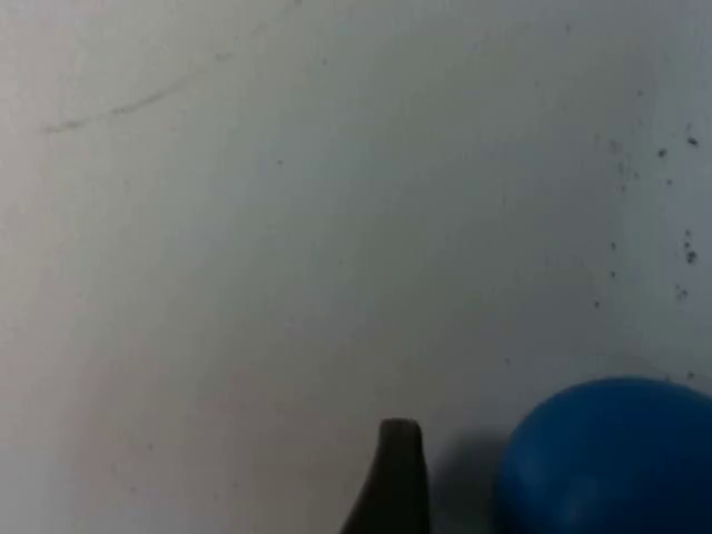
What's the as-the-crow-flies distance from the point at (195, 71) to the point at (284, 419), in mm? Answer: Somewhere around 69 millimetres.
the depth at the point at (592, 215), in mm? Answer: The point at (592, 215) sits about 126 millimetres away.
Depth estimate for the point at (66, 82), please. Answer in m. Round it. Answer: It's 0.13 metres away.
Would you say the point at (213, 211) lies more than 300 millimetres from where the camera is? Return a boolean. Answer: false
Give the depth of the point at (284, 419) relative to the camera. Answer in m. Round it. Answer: Close to 0.13 metres.
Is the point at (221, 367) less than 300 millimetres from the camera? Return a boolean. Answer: true
